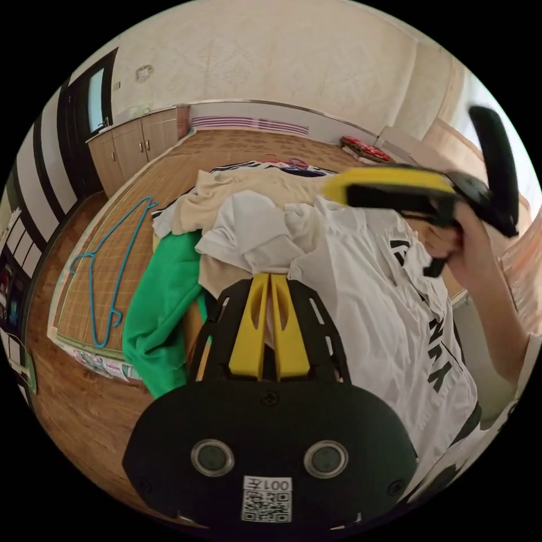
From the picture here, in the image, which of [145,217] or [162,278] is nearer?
[162,278]

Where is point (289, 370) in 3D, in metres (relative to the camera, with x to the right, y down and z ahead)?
(0.006, 0.041, 0.060)

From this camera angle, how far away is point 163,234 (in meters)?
0.242

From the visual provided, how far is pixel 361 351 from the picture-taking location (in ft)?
0.558

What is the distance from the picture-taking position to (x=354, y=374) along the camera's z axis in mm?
155

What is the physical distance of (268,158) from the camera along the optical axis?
2.208 ft

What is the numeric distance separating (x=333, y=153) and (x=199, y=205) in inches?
54.72

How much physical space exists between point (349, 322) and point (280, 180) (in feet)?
1.188

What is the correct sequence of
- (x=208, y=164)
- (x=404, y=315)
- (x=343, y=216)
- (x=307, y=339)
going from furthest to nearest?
(x=208, y=164), (x=343, y=216), (x=404, y=315), (x=307, y=339)

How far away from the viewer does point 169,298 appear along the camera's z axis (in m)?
0.158

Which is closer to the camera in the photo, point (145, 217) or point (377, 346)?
point (377, 346)

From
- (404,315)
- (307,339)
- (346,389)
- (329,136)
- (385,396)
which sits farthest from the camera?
(329,136)

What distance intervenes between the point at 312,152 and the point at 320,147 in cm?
35.3

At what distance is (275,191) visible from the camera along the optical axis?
333 millimetres

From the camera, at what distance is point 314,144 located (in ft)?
3.752

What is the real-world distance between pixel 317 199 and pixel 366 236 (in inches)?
5.13

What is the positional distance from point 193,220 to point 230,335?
216mm

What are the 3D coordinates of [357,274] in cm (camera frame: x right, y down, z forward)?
(13.6, -0.2, 24.0)

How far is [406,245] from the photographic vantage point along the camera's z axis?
0.981ft

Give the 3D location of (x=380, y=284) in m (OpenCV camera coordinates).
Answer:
(0.181, 0.016, 0.235)

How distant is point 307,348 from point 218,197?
0.274 meters

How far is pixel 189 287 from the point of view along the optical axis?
0.169 metres

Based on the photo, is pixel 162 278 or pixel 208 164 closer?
pixel 162 278
